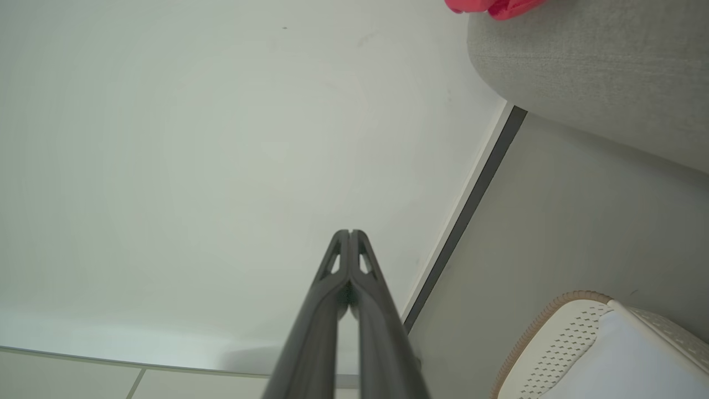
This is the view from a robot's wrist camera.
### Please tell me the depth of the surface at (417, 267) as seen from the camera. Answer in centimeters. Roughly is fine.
approximately 91 cm

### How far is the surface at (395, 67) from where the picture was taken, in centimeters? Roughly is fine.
approximately 59 cm

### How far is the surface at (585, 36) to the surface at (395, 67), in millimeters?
approximately 458 mm

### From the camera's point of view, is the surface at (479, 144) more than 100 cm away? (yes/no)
no

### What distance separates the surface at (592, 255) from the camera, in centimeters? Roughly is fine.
approximately 47 cm

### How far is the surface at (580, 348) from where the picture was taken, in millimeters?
approximately 414 mm

